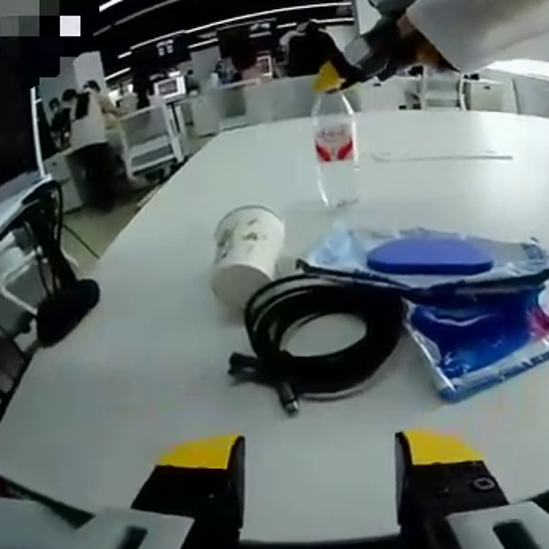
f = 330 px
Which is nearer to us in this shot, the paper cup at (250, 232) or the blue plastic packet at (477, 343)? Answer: The blue plastic packet
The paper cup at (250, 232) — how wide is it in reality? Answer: 5.1cm
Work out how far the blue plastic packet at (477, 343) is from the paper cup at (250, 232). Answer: 20.4cm
